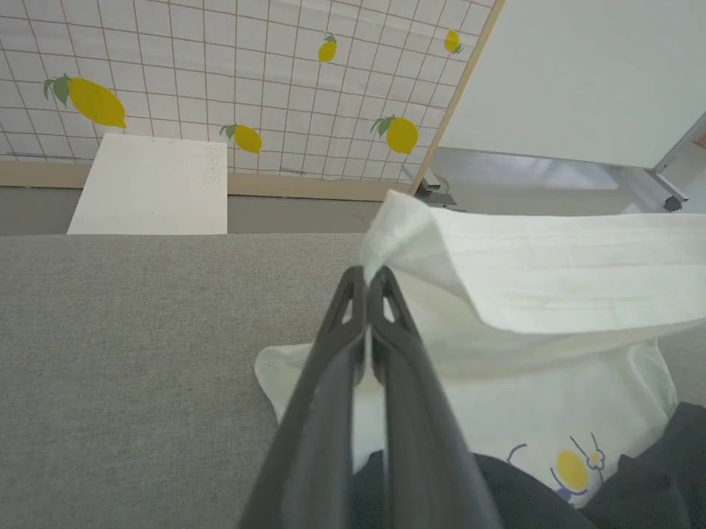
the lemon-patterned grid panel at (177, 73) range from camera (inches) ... 24.0
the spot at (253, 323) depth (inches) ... 10.2
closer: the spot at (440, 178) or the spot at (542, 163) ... spot at (440, 178)
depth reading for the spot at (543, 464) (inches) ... 9.4
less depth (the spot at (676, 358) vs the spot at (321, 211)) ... spot at (676, 358)
